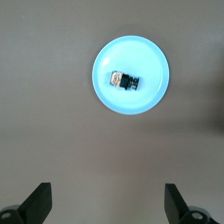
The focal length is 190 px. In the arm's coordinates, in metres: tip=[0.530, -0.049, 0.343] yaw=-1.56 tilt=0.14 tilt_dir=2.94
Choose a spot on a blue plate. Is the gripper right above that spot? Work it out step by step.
Blue plate: at (154, 56)
Where the gripper would land: (120, 114)
Gap right in the picture ≈ 0.086 m
Gap up in the picture ≈ 0.144 m
Picture right, in the arm's axes = (cos(yaw), sin(yaw)) = (cos(-1.56), sin(-1.56)) = (0.011, -1.000)
Picture up, in the arm's axes = (-sin(yaw), cos(yaw)) = (1.000, 0.011)
Move = gap right × picture right + gap up × picture up = 0.086 × (0.011, -1.000) + 0.144 × (1.000, 0.011) = (0.145, -0.084) m
New position = tip + move = (0.530, -0.049) + (0.145, -0.084) = (0.675, -0.133) m
Distance to move = √(0.145² + (-0.084)²) = 0.168 m
Lined up (within 0.02 m)? 0.168 ≥ 0.02, so no
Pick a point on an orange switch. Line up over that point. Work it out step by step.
Orange switch: at (124, 80)
Where the gripper would land: (120, 114)
Gap right in the picture ≈ 0.014 m
Gap up in the picture ≈ 0.089 m
Picture right, in the arm's axes = (cos(yaw), sin(yaw)) = (cos(-1.56), sin(-1.56)) = (0.011, -1.000)
Picture up, in the arm's axes = (-sin(yaw), cos(yaw)) = (1.000, 0.011)
Move = gap right × picture right + gap up × picture up = 0.014 × (0.011, -1.000) + 0.089 × (1.000, 0.011) = (0.089, -0.013) m
New position = tip + move = (0.530, -0.049) + (0.089, -0.013) = (0.619, -0.062) m
Distance to move = √(0.089² + (-0.013)²) = 0.090 m
Lined up before moving (within 0.02 m)? 0.090 ≥ 0.02, so no
